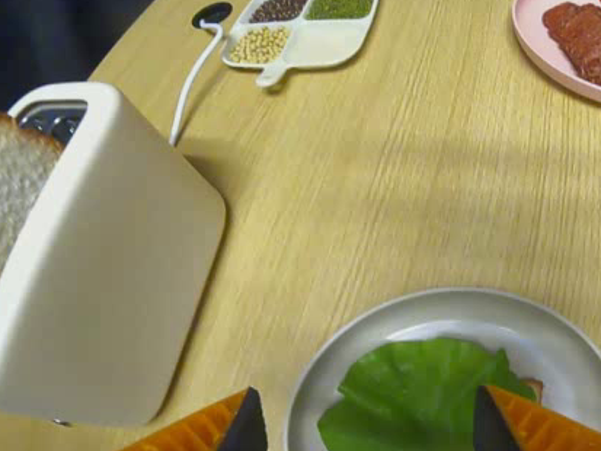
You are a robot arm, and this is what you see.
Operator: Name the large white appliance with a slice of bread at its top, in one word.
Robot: Toaster
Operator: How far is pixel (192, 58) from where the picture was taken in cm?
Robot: 52.5 cm
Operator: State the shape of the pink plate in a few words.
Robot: Round
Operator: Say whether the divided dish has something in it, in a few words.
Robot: Yes, it does
